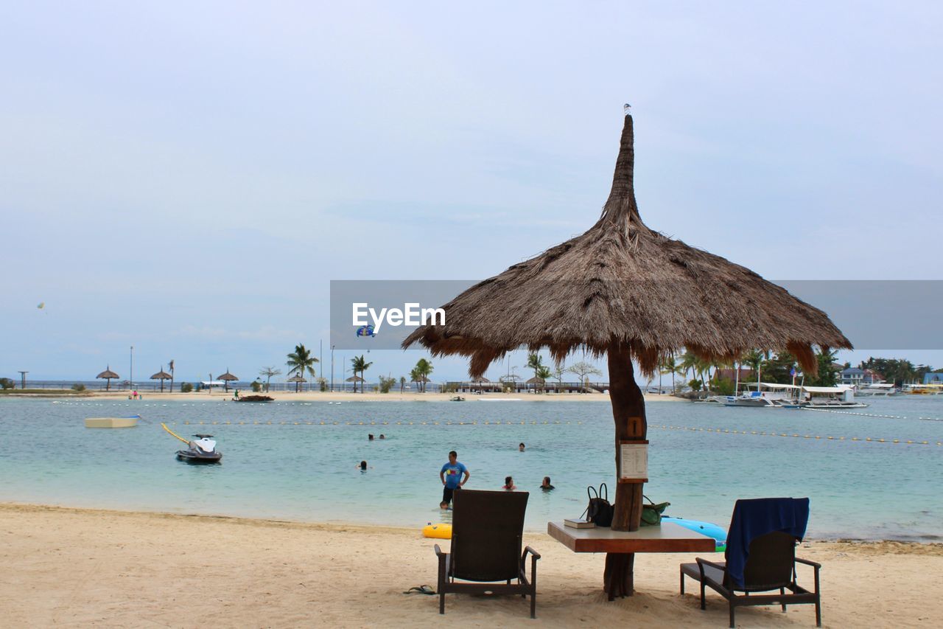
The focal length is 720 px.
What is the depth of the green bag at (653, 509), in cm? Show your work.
Endpoints: (642, 505), (670, 505)
Physical size ≈ 19.8 cm
Size in the image = 670 − 642 = 28 px
Distance from the camera = focal length × physical size ÷ size in the image = 720 × 19.8 ÷ 28 = 509.1 cm
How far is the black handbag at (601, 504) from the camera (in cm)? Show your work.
Endpoints: (602, 482), (599, 526)
Physical size ≈ 31.4 cm
Size in the image = √((602 − 599)² + (526 − 482)²) = 44 px
Distance from the camera = focal length × physical size ÷ size in the image = 720 × 31.4 ÷ 44 = 513.8 cm
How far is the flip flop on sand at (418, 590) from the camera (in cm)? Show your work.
Endpoints: (403, 591), (436, 593)
Physical size ≈ 25.2 cm
Size in the image = √((436 − 403)² + (593 − 591)²) = 33 px
Distance from the camera = focal length × physical size ÷ size in the image = 720 × 25.2 ÷ 33 = 549.8 cm
